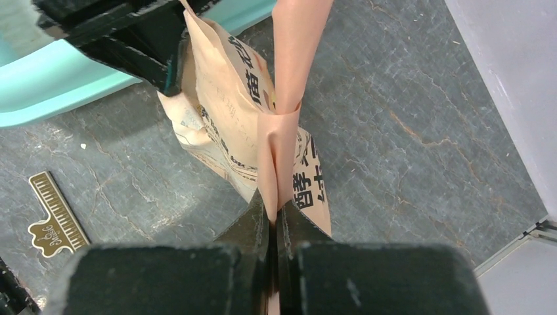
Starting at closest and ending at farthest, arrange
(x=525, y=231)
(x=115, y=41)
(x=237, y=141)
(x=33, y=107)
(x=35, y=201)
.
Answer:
1. (x=237, y=141)
2. (x=115, y=41)
3. (x=33, y=107)
4. (x=35, y=201)
5. (x=525, y=231)

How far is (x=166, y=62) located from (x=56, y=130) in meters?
0.258

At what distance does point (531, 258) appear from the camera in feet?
1.586

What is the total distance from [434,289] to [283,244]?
0.049 metres

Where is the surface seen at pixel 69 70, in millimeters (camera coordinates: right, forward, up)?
(-184, 248, 78)

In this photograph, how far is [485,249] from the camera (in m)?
0.456

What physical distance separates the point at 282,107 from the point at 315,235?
3.9 centimetres

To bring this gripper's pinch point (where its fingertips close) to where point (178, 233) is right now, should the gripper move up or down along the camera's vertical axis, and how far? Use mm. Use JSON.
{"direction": "down", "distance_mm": 84}

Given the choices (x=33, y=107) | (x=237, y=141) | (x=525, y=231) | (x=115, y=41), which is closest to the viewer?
(x=237, y=141)

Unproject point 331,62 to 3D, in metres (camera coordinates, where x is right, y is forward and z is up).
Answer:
(0.077, 0.405, 0.137)

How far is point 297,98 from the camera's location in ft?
0.265

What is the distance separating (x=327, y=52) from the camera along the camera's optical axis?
40.4 centimetres

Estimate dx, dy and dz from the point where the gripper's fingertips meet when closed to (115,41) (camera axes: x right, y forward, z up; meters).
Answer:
(-0.094, 0.016, 0.087)

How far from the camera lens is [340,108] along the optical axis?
0.409 meters

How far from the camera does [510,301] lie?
44.3 cm

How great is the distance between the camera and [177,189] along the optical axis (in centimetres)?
37.5

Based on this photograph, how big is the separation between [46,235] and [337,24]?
1.532 ft

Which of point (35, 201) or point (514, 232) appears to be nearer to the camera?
point (35, 201)

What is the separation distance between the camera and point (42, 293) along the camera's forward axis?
1.154 feet

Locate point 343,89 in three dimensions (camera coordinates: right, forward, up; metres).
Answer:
(0.096, 0.409, 0.099)

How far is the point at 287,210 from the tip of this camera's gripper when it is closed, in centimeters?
4.6

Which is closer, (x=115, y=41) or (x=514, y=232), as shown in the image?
(x=115, y=41)

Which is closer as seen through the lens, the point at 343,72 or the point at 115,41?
the point at 115,41

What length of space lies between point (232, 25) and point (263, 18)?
0.109 ft

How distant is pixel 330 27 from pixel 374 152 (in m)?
0.193

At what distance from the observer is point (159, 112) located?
369 millimetres

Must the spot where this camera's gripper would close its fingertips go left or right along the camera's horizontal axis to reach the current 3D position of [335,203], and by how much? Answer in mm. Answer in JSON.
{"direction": "right", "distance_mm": 87}
